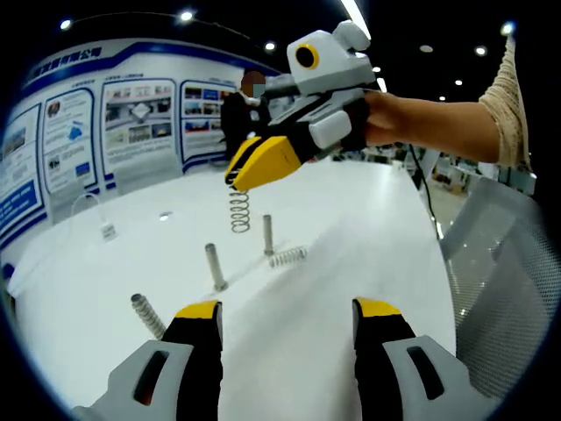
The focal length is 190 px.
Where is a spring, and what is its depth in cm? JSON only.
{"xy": [296, 253], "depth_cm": 25.9}
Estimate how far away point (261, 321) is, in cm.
15.8
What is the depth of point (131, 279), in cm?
19.0
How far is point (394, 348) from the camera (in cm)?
4.8
